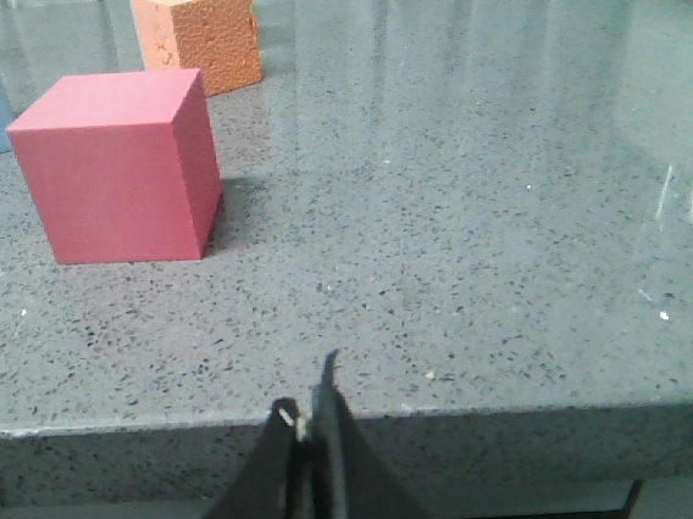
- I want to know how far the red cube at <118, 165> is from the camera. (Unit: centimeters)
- Approx. 22.5cm.
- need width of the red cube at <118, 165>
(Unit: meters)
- Approx. 0.081m.
